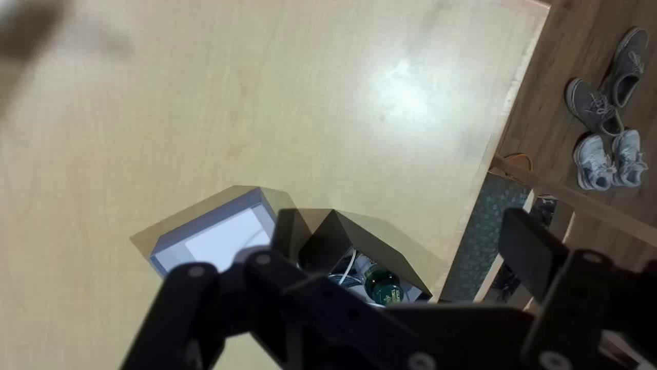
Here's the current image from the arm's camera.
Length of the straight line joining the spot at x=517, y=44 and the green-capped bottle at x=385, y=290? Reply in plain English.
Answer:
In the real scene, the spot at x=517, y=44 and the green-capped bottle at x=385, y=290 are separated by 390 mm, point to point.
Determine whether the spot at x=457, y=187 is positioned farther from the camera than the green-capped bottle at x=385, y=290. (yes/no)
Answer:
yes
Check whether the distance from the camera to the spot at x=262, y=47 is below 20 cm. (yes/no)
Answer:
no
